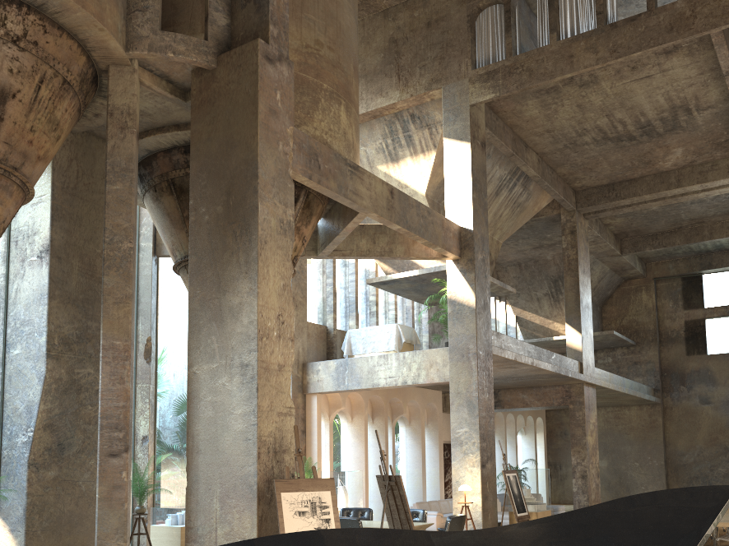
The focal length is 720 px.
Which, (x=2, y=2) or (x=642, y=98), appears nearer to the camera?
(x=2, y=2)

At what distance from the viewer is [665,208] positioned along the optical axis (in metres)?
22.6

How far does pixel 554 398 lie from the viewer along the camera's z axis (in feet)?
66.0

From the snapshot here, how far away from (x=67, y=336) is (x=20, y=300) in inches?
34.9

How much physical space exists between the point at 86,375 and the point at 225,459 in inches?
130

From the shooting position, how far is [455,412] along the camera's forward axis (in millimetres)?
13771

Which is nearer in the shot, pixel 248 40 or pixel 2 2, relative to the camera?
pixel 2 2

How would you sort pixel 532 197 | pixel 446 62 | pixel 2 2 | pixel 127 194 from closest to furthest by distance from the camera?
pixel 2 2 < pixel 127 194 < pixel 446 62 < pixel 532 197

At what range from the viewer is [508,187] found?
19332mm

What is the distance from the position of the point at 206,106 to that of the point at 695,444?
78.6 feet

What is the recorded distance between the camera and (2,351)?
3394cm

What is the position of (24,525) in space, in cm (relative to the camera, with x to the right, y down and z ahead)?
(-447, 329, 912)

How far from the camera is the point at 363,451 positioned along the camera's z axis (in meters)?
17.6

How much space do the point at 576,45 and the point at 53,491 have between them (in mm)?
11692

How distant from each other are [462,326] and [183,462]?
4290cm

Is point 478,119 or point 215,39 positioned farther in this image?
point 478,119

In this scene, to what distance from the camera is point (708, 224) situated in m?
24.1

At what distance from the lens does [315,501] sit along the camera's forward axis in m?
7.33

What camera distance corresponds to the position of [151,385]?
525 inches

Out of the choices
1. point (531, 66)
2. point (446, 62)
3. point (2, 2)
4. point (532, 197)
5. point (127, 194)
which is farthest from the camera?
point (532, 197)

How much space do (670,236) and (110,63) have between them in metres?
20.6

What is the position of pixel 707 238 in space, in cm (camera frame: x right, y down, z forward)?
(1121, -109, 2404)

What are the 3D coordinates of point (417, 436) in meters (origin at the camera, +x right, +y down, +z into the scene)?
(1.51, 4.61, 20.11)
